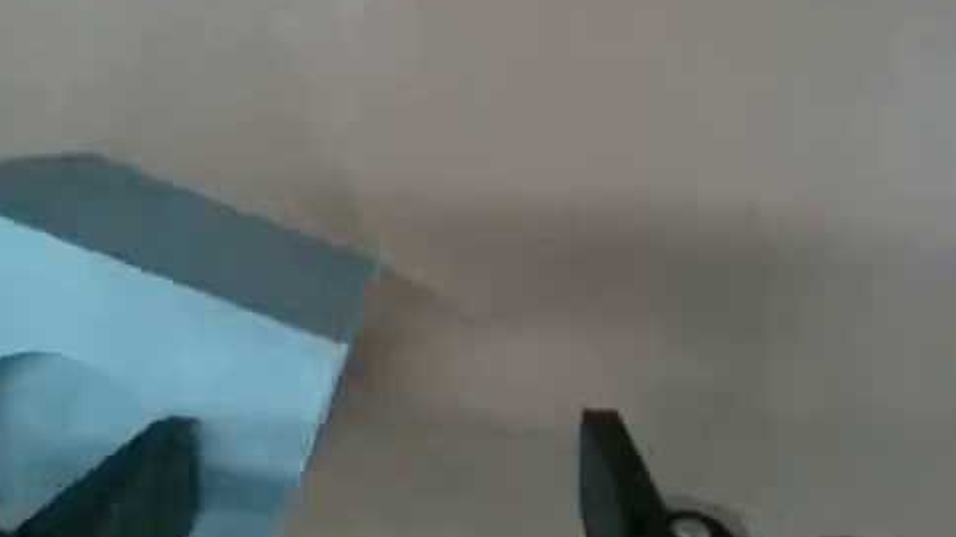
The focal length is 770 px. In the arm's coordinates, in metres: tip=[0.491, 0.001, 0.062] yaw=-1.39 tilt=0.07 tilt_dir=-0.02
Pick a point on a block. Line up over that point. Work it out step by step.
Block: pixel (50, 303)
Where the gripper would land: (402, 342)
Offset right in the image ≈ -0.061 m
Offset up in the image ≈ 0.028 m
Image right, in the arm's axes = (cos(yaw), sin(yaw)) = (cos(-1.39), sin(-1.39)) = (0.180, -0.984)
Image up, in the arm's axes = (-sin(yaw), cos(yaw)) = (0.984, 0.180)
Move = offset right × image right + offset up × image up = -0.061 × (0.180, -0.984) + 0.028 × (0.984, 0.180) = (0.017, 0.065) m
Target = tip + move = (0.491, 0.001) + (0.017, 0.065) = (0.508, 0.066) m
Distance to move = √(0.017² + 0.065²) = 0.067 m
Lined up before the move (within 0.02 m)? 0.067 ≥ 0.02, so no
